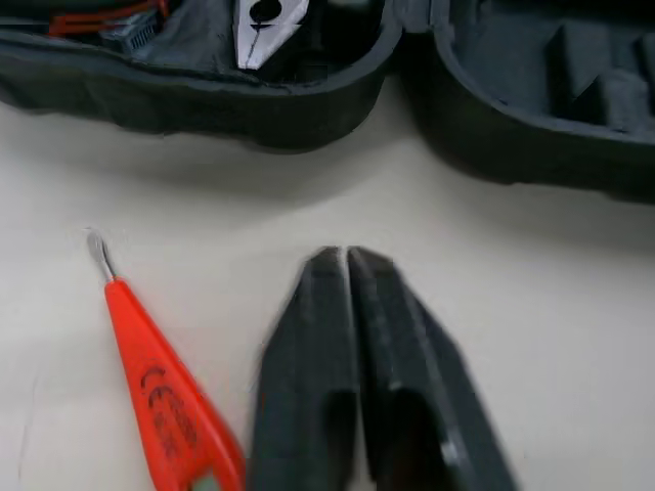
From the viewpoint of this shot, is the tester pen at (163, 394) under 20 centimetres away?
yes

From the viewpoint of this shot, is the point at (92, 76) under 24 centimetres away?
yes

From the viewpoint of this shot, is the point at (108, 378) under 20 centimetres away?
yes

From the viewpoint of this shot, is the point at (272, 363) under 2.9 centimetres away?
no

From the viewpoint of this shot, is the point at (178, 413) under 5 centimetres away?
no

From the viewpoint of this shot, is the point at (229, 47) under 31 centimetres away?
yes

Does the camera see the point at (353, 146) at a greater distance than the point at (367, 464)?
yes

